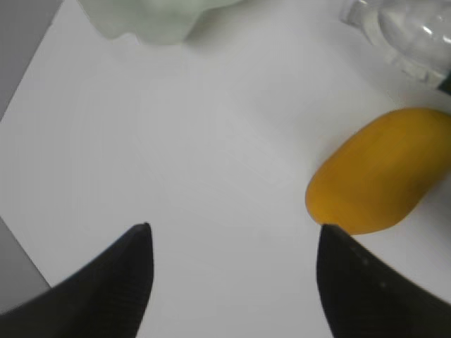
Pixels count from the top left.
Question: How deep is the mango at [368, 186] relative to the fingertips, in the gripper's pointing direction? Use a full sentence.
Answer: The along-axis distance from the fingertips to the mango at [368, 186] works out to 4.8 inches.

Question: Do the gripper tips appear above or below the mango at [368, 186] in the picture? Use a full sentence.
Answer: The gripper tips appear below the mango at [368, 186] in the picture.

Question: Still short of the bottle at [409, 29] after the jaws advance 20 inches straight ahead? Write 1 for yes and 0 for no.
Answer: 0

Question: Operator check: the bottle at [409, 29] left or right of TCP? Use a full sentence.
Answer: Relative to my fingers, the bottle at [409, 29] is on my right.

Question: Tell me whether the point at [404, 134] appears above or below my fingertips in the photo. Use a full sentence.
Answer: The point at [404, 134] appears above the fingertips in the photo.

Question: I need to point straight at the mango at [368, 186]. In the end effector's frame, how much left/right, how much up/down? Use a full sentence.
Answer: In the tool frame, pointing the fingers straight at the mango at [368, 186] calls for a shift of 3.9 inches right and 1.4 inches down.

